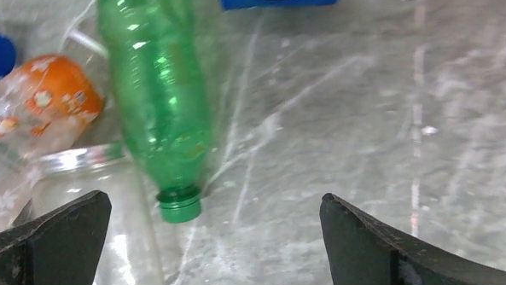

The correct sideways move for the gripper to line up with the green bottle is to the left.
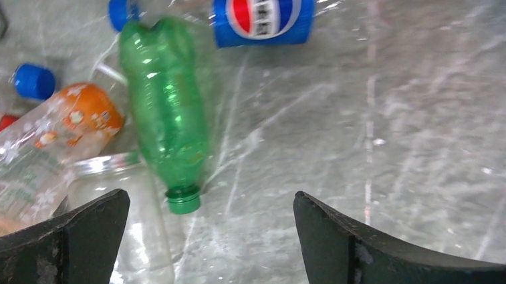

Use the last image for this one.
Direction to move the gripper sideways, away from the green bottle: right.
